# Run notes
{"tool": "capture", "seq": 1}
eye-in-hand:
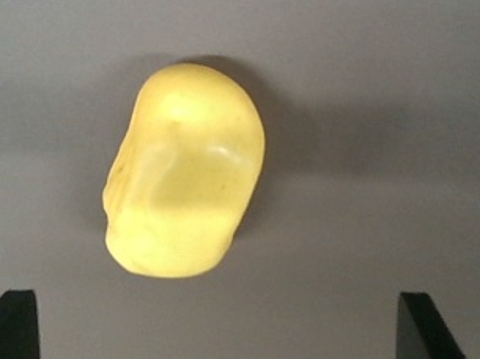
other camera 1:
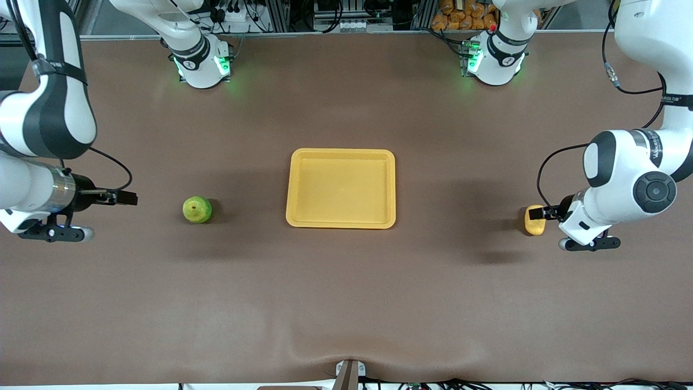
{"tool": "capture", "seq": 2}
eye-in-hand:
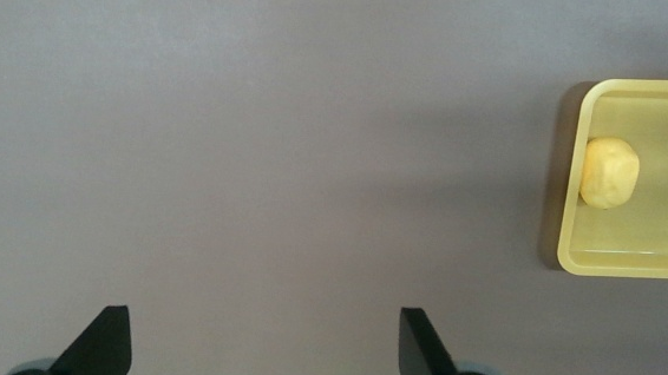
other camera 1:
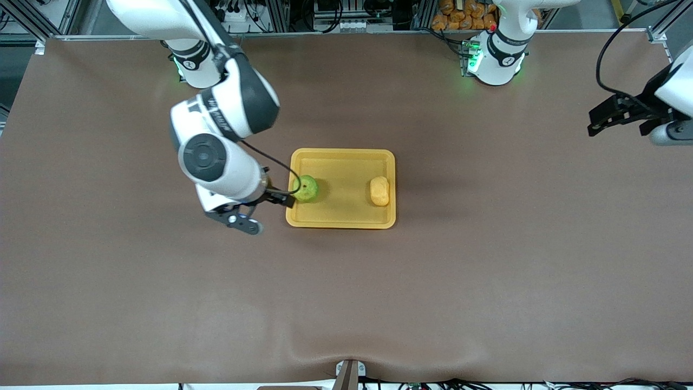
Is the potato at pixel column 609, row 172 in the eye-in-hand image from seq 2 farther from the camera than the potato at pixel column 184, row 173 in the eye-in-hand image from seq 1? Yes.
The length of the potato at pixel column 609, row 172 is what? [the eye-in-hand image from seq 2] 91 millimetres.
